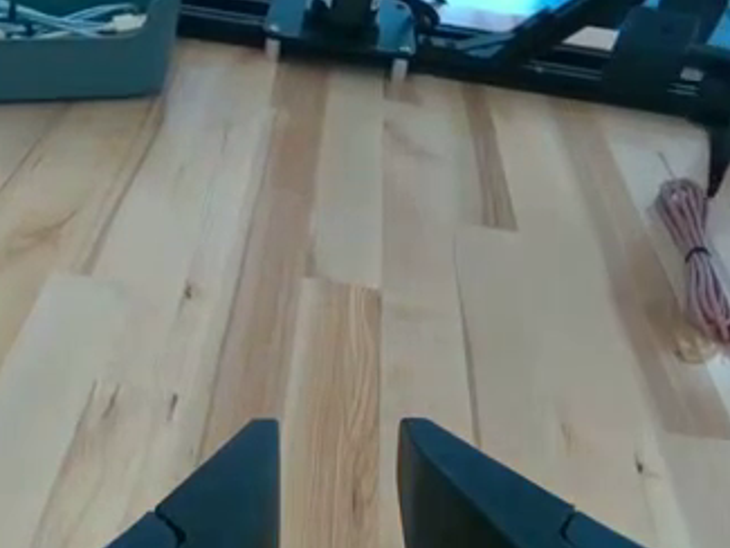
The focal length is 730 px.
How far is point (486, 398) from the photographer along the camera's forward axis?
0.388 m

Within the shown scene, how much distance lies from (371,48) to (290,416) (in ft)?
1.278

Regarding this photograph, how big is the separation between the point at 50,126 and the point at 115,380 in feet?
0.883

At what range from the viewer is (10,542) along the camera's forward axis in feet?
0.879

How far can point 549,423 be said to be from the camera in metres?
0.383

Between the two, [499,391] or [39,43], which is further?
[39,43]

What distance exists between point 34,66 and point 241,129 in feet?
0.522

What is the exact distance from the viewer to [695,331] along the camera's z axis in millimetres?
475

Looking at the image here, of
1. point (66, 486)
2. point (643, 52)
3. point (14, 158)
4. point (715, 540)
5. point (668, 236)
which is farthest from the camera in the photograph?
point (643, 52)

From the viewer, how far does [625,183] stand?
2.052ft

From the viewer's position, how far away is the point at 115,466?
0.305 m

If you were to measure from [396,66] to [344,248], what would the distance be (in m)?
0.258

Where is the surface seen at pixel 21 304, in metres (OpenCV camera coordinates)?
(-0.187, 0.016, 0.377)

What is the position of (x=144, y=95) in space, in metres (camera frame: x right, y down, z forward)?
(-0.176, -0.142, 0.572)

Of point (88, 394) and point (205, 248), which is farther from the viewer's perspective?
point (205, 248)

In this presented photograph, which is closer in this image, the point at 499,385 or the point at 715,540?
the point at 715,540

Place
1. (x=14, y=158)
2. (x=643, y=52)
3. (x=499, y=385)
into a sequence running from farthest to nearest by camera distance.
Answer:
(x=643, y=52), (x=14, y=158), (x=499, y=385)

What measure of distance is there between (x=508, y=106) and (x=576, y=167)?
106 mm

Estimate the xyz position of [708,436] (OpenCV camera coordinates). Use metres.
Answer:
(0.179, 0.086, 0.398)

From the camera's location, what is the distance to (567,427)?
1.256 feet

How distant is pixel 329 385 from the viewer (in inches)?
14.56

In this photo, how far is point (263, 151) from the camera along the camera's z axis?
0.558 m

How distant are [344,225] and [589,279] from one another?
0.165m
